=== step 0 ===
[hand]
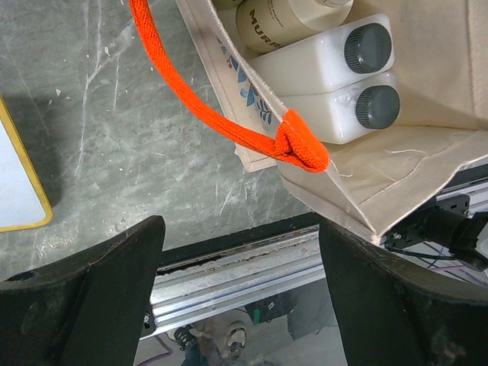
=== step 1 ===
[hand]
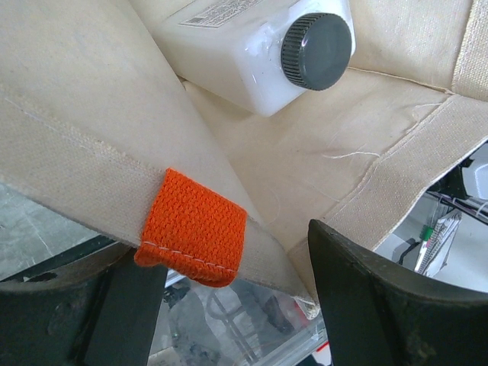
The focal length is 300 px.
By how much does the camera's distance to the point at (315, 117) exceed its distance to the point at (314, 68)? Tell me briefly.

It's 3.2 centimeters farther away.

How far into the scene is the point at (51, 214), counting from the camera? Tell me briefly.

Depth: 28.9 centimeters.

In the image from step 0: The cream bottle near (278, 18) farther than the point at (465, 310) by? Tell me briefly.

21.8 centimeters behind.

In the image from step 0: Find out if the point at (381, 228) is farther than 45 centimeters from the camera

no

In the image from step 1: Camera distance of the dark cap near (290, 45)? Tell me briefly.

It's 14.5 centimeters away.

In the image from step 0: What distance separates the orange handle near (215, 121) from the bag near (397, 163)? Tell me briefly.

They're about 15.1 centimeters apart.

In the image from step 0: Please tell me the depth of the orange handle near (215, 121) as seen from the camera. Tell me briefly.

About 22.2 centimeters.

